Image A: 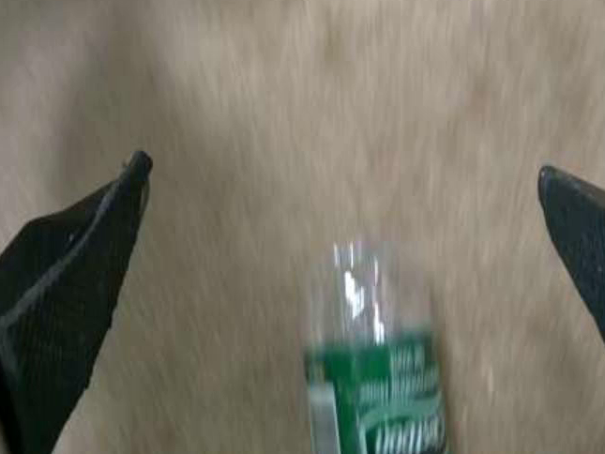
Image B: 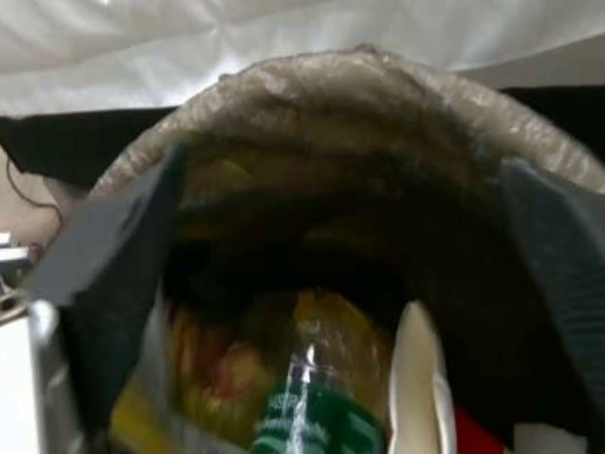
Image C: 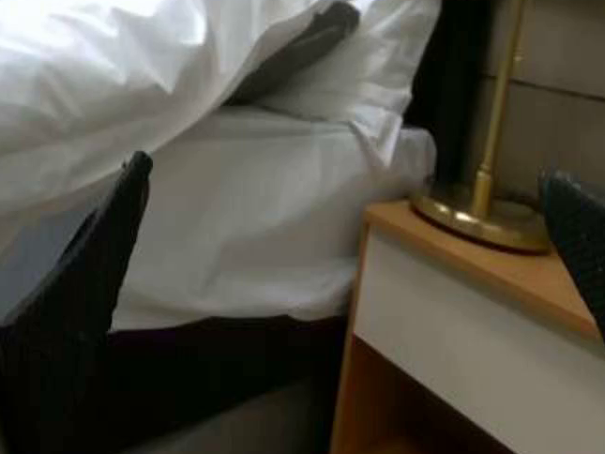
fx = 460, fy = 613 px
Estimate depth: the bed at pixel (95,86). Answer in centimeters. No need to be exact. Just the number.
44
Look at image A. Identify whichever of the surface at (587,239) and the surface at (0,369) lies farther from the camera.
surface at (587,239)
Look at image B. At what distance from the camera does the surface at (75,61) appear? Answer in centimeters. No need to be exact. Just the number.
40
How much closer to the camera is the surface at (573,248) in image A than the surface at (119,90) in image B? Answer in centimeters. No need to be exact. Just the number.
29
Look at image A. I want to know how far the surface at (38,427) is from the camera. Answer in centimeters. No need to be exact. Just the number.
8
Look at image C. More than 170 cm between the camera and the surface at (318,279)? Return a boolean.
False
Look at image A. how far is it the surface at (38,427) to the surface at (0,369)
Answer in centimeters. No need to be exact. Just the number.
1
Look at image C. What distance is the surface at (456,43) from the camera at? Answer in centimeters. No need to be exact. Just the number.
89
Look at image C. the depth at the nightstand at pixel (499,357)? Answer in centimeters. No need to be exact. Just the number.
60
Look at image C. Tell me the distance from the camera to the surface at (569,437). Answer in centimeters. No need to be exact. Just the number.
54
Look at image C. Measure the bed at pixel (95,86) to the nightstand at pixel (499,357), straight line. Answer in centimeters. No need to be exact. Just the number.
53
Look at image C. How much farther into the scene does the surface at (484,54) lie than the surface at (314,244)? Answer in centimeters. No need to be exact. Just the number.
17
